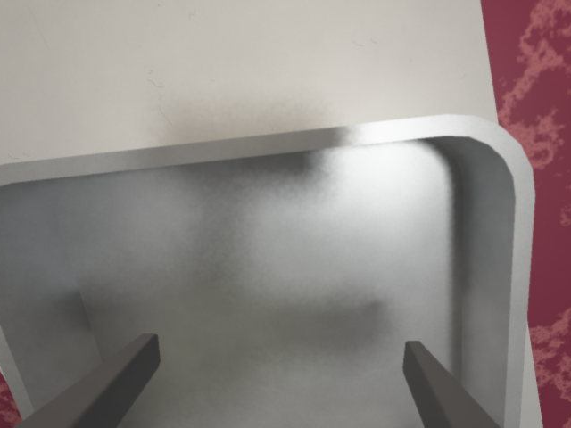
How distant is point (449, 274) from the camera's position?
0.13 metres

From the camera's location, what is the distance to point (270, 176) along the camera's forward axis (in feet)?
0.43

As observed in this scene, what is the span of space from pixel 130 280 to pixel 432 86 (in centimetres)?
16.8

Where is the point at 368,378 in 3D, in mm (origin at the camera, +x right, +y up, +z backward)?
(45, -89, -149)

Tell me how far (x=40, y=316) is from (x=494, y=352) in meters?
0.19

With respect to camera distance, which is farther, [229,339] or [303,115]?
[229,339]

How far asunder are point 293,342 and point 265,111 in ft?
0.38

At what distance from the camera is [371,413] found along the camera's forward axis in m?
0.15

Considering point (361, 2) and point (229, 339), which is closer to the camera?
point (361, 2)

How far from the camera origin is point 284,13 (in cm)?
11.8

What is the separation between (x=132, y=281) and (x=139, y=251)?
0.02 m

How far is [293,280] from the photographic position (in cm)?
14.1

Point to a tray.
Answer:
[261,271]

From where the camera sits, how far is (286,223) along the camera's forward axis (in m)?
0.14

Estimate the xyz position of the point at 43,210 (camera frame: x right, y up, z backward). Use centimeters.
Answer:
(-10.6, 0.1, -13.9)

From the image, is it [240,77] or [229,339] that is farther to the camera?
[229,339]

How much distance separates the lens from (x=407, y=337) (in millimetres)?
142

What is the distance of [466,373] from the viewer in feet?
0.45
